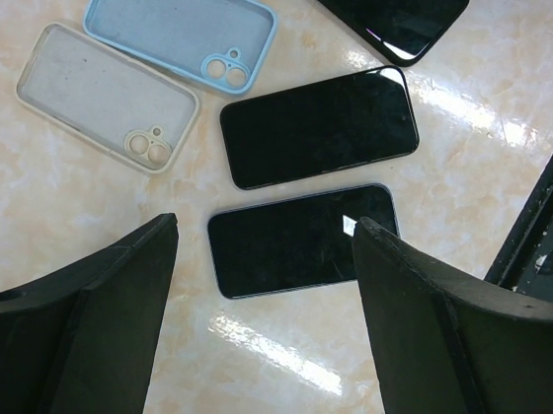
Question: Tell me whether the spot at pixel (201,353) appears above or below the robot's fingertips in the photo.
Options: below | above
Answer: below

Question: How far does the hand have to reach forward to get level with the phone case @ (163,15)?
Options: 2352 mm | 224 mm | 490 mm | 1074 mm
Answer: 224 mm

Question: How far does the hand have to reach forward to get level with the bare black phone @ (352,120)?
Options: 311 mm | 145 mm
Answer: 145 mm

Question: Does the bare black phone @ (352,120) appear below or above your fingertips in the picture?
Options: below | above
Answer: above

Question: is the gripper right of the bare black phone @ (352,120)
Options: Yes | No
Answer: No

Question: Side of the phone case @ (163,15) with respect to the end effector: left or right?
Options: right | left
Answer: left

